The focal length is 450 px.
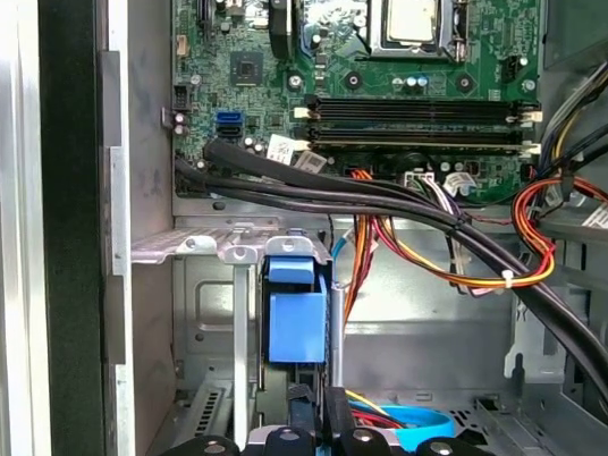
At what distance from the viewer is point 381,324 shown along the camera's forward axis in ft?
1.09

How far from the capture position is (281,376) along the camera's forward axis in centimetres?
17.4

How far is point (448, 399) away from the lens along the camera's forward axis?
339 mm

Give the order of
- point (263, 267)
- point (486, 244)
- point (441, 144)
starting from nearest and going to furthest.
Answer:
point (263, 267) → point (486, 244) → point (441, 144)

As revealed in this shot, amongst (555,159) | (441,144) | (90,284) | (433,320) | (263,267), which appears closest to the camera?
(90,284)

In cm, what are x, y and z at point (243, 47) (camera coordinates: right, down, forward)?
(-4.1, -12.1, 29.7)

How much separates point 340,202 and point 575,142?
0.628 feet

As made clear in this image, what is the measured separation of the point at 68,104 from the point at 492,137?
0.26 meters

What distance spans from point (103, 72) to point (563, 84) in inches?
12.05

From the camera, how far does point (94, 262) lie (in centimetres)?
14.8

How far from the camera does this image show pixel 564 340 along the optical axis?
0.22 metres

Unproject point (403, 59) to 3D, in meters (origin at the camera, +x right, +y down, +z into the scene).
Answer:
(0.067, -0.114, 0.302)

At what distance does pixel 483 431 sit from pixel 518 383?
0.06 m

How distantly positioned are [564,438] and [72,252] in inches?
11.76

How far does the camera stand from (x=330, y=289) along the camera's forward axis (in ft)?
0.59

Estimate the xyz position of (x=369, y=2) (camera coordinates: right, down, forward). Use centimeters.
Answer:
(4.3, -14.9, 29.5)

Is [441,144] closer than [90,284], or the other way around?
[90,284]

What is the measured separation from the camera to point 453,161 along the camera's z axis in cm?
30.4

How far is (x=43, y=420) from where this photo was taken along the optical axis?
1.082 ft

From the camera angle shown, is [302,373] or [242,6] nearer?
[302,373]

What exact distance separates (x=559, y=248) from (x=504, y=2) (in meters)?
0.17

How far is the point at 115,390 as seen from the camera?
157mm

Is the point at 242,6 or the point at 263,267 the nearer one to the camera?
the point at 263,267
